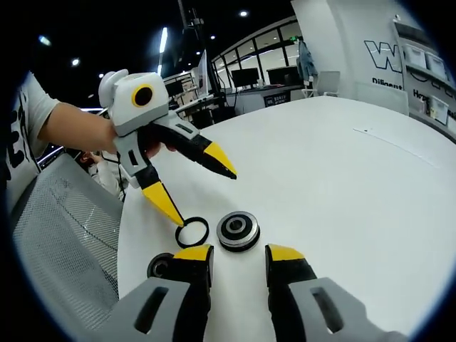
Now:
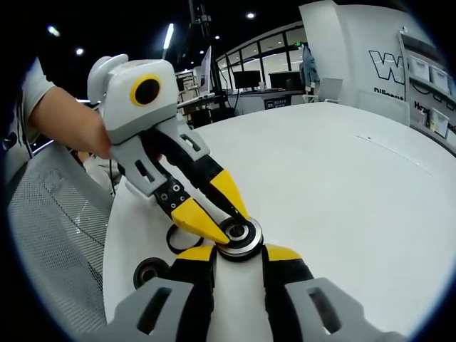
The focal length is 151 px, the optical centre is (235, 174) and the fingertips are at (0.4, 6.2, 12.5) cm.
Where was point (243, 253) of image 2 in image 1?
[241, 244]
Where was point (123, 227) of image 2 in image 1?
[135, 227]
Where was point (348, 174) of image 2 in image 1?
[344, 168]
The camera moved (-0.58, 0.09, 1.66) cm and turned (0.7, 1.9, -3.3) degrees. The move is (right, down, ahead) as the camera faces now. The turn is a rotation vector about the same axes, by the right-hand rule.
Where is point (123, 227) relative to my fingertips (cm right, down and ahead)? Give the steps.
In image 1: (135, 227)
Lens distortion: too large to triangulate
Estimated depth ≈ 16.6 cm
Right of the camera ≈ -16.3 cm
Down from the camera ≈ 7.7 cm
From the fingertips = (right, down, depth) − fingertips = (-16.3, 7.7, 16.6) − (0.4, 6.2, 12.5) = (-16.7, 1.5, 4.1) cm
Would closing now pinch that exact spot? no
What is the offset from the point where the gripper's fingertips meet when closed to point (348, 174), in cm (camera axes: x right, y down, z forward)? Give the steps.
In image 1: (344, 168)
Lens distortion: too large to triangulate
Estimated depth ≈ 18.3 cm
Right of the camera ≈ 17.2 cm
Down from the camera ≈ 0.0 cm
From the fingertips = (right, down, depth) − fingertips = (17.2, 0.0, 18.3) − (0.4, 6.2, 12.5) = (16.8, -6.2, 5.8) cm
Would closing now pinch that exact spot? no
